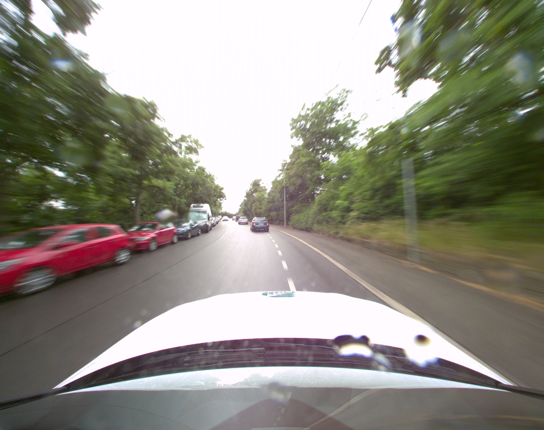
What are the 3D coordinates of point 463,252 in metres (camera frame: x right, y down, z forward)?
(4.14, 0.84, 4.50)

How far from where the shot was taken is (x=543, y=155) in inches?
185

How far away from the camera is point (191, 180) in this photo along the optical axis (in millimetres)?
20671

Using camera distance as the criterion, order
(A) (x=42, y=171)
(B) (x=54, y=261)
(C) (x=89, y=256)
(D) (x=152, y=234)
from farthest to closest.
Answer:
(D) (x=152, y=234) > (A) (x=42, y=171) > (C) (x=89, y=256) > (B) (x=54, y=261)

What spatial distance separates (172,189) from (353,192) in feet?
46.3

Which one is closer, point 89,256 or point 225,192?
point 89,256

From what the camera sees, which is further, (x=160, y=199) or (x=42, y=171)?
(x=160, y=199)

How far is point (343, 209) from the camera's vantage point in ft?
40.4

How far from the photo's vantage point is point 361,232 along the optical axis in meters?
9.30

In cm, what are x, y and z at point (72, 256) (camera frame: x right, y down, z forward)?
(-530, 110, 531)

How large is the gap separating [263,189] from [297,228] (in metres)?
36.0

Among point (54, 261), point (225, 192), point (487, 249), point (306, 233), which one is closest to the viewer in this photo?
point (487, 249)

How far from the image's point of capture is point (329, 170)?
17536mm

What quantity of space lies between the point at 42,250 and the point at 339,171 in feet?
48.0

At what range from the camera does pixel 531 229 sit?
3.97 meters

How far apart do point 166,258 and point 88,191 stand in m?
5.28

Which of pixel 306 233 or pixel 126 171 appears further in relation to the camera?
pixel 306 233

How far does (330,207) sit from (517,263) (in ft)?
33.3

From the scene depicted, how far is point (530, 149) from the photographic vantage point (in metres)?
5.01

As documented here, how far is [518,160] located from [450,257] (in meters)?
3.56

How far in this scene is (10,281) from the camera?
4.11 metres

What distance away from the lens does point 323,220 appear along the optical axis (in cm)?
1479

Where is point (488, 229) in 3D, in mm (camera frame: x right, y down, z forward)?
(4524, 327, 4333)
